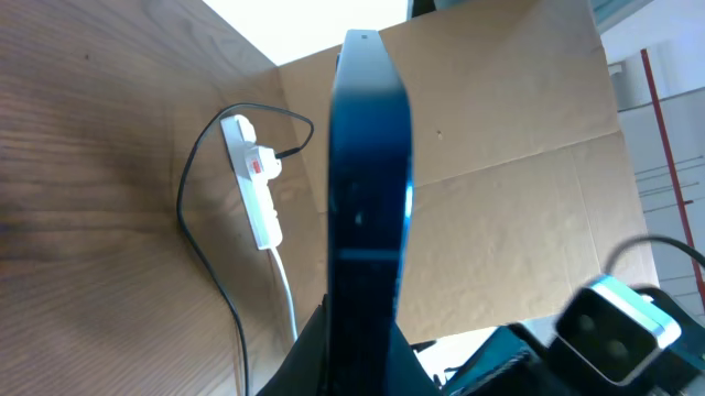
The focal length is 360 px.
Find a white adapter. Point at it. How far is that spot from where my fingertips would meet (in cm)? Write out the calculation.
Where the fingertips would meet: at (351, 324), depth ~ 9.5 cm
White adapter: at (256, 163), depth ~ 51.5 cm
Ahead = object depth - fingertip depth = 51.5 - 9.5 = 42.0 cm
Right of the fingertips ~ -14.2 cm
Down from the fingertips ~ -8.4 cm
Straight-line distance = sqrt(ahead**2 + right**2 + down**2) = sqrt(42.0**2 + (-14.2)**2 + (-8.4)**2) = 45.1 cm
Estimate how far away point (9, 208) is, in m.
0.21
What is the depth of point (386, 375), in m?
0.06
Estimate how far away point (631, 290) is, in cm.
17.7
